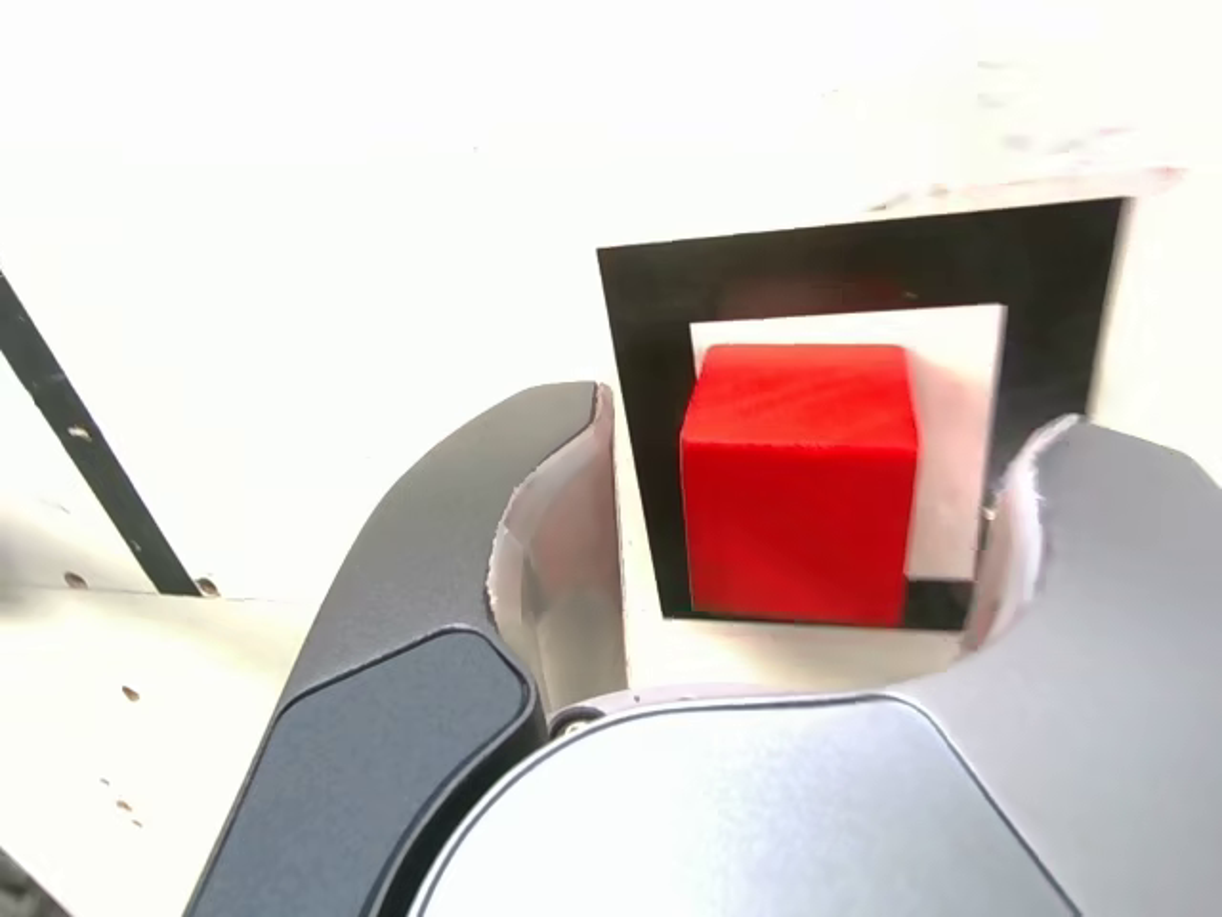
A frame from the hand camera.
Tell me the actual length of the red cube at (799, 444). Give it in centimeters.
Approximately 5.5 centimeters.
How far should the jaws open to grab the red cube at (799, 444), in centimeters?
Something like 3.9 centimeters.
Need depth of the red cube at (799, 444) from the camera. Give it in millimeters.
About 127 millimeters from the camera.
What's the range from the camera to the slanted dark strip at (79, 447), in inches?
Depth: 9.3 inches.
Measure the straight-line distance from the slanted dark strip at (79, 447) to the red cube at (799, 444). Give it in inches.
roughly 9.0 inches
